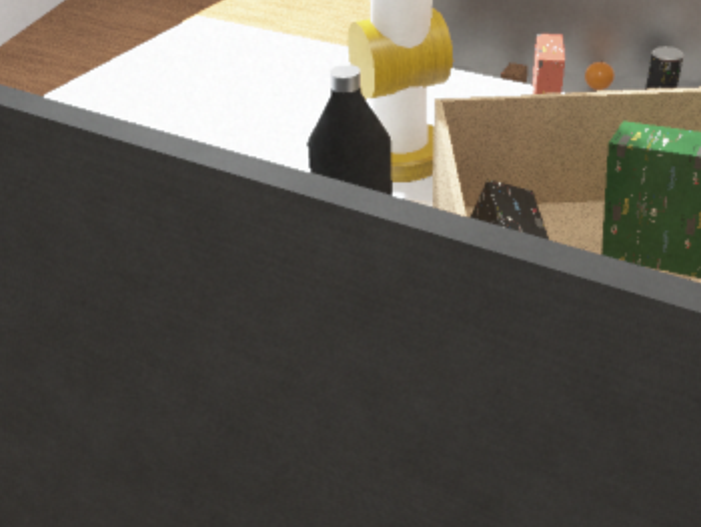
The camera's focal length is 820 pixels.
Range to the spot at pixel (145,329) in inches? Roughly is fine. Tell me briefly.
Somewhere near 23 inches.
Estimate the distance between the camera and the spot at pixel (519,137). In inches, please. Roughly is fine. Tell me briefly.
About 43 inches.
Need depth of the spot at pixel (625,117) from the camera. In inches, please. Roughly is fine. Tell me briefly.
Approximately 42 inches.
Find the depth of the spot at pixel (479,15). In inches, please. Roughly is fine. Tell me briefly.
Somewhere near 82 inches.
